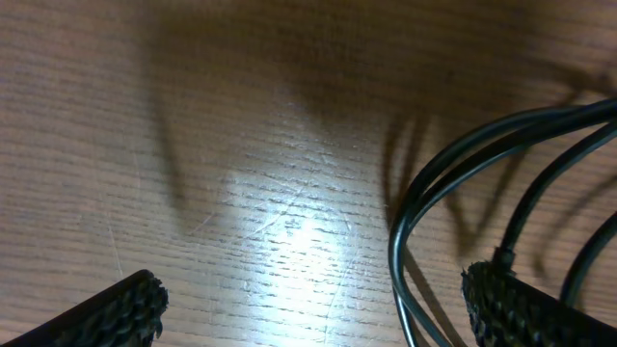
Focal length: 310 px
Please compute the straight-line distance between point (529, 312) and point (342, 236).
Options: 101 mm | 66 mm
66 mm
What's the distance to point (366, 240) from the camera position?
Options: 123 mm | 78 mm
123 mm
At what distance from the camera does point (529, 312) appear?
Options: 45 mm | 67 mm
67 mm
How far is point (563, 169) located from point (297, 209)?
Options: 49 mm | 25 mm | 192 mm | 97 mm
97 mm
